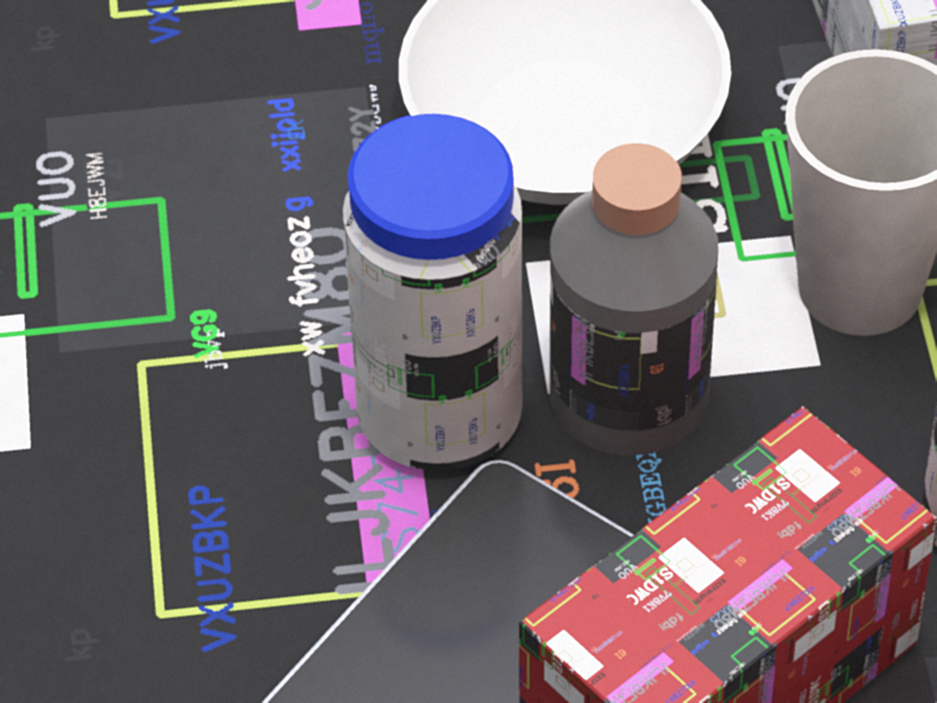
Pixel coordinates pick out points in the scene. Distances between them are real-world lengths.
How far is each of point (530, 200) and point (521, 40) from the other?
0.096 meters

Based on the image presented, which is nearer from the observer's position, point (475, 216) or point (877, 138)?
point (475, 216)

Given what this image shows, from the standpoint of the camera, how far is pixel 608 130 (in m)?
1.317

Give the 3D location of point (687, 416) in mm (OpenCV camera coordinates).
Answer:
(78, 23, 1221)

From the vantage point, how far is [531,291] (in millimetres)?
1274

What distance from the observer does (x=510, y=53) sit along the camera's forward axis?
4.389ft

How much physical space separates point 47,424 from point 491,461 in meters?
0.163

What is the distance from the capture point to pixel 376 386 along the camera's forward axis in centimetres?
119.1

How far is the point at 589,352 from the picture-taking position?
118.6cm

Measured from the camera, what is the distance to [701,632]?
108.8cm

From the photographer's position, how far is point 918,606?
1.153 meters

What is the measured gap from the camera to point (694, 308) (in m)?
1.172

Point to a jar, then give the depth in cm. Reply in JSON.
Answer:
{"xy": [435, 290], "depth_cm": 113.6}

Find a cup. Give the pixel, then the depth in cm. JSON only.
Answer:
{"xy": [856, 222], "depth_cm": 119.8}

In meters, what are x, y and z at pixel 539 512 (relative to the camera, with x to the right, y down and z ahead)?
(0.025, 0.056, 1.201)

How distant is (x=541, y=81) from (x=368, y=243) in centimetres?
21.8

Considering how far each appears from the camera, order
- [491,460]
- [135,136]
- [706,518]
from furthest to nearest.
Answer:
[135,136], [491,460], [706,518]

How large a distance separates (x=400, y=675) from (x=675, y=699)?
0.408 ft

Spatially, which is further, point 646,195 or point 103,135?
point 103,135
